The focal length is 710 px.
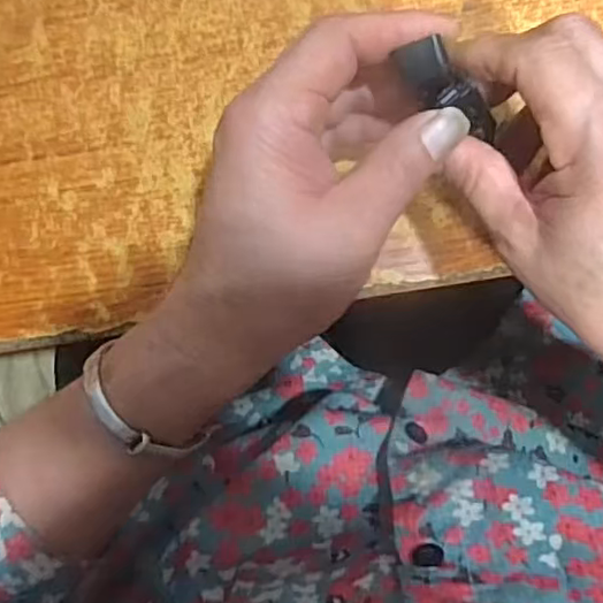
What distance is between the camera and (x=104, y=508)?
0.266 m

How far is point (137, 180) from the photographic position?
1.126 ft

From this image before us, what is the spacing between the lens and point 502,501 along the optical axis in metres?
0.299

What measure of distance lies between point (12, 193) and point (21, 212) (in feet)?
0.034

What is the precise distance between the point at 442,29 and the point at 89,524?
21.5 cm

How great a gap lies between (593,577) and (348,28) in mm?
211

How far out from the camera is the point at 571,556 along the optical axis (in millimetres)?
272

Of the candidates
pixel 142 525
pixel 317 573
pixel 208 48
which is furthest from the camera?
pixel 142 525

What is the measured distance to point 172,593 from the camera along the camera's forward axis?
1.105ft

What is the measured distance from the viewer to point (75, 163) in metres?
0.346

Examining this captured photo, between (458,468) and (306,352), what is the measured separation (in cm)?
16.5

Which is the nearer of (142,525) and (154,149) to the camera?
(154,149)

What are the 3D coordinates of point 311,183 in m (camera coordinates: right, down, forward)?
(0.003, -0.039, 0.231)

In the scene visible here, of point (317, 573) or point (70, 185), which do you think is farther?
point (70, 185)

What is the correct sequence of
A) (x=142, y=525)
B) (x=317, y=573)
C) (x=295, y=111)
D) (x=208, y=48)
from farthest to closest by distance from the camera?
(x=142, y=525), (x=208, y=48), (x=317, y=573), (x=295, y=111)

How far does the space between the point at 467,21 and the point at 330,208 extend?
15.8 cm

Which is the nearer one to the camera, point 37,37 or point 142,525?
point 37,37

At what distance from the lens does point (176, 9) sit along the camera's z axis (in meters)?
0.341

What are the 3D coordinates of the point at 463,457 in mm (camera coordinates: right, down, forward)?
(72, 68, 323)

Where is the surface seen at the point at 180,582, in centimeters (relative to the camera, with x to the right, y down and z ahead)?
(-5.3, 12.4, 33.8)

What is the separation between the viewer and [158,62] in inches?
13.47

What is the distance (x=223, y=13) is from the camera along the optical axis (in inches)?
13.33
